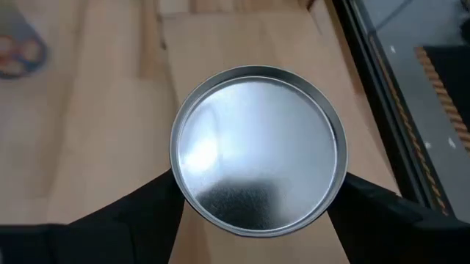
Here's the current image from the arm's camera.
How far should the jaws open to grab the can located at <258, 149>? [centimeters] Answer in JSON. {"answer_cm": 6.6}
